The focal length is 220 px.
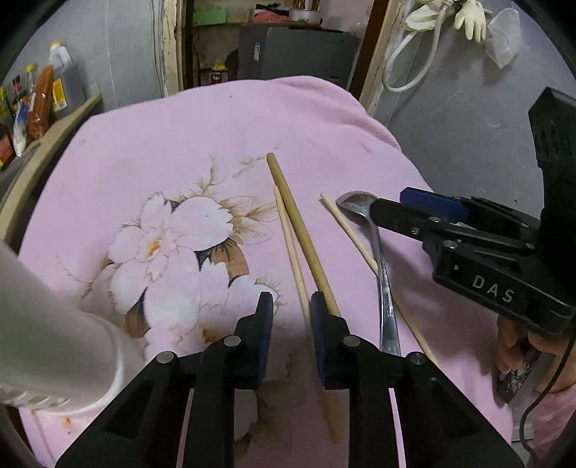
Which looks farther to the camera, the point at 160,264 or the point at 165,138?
the point at 165,138

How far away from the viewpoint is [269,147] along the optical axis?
0.21 meters

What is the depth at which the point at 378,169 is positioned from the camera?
0.21 meters

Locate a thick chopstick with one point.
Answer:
(300, 236)

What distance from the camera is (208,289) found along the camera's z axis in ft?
0.40

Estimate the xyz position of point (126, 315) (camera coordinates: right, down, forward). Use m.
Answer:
(-0.101, 0.045, 0.105)

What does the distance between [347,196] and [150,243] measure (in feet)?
0.52

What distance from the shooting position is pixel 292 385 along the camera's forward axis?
103 millimetres

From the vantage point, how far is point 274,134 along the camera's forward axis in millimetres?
219

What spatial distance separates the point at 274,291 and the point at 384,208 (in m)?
0.09

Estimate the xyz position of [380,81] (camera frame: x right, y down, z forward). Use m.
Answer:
(0.340, -0.603, 0.610)

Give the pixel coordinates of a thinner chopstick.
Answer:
[291,252]

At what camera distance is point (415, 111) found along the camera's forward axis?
0.63 meters

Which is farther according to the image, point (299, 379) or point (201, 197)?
point (201, 197)

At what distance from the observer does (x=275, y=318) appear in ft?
0.40

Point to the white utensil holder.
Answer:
(47, 345)

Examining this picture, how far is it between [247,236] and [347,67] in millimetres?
1208

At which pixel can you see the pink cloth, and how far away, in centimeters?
[223,119], 22.5 centimeters

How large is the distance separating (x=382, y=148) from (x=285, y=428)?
0.930 ft

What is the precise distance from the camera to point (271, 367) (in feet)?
0.35

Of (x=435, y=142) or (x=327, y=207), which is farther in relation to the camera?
(x=435, y=142)
